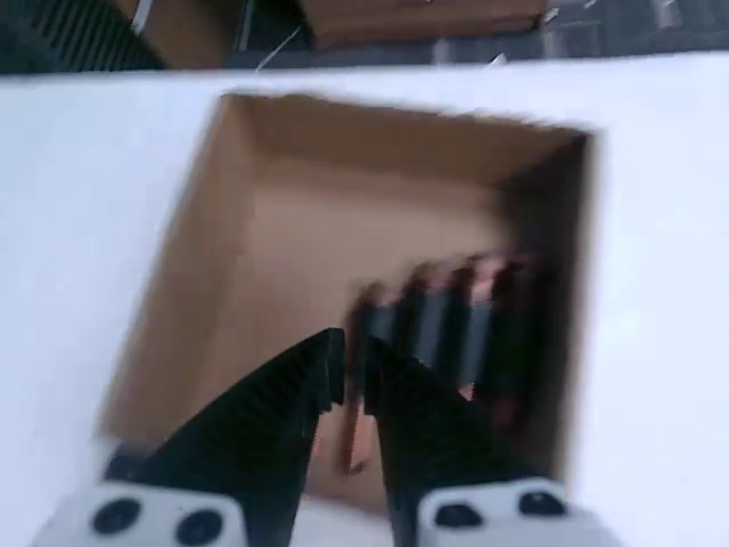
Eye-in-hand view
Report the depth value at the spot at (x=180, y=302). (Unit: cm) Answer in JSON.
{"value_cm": 20.9}
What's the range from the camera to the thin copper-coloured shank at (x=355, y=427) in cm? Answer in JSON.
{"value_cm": 20.6}
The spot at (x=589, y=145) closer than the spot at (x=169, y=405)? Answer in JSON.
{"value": true}
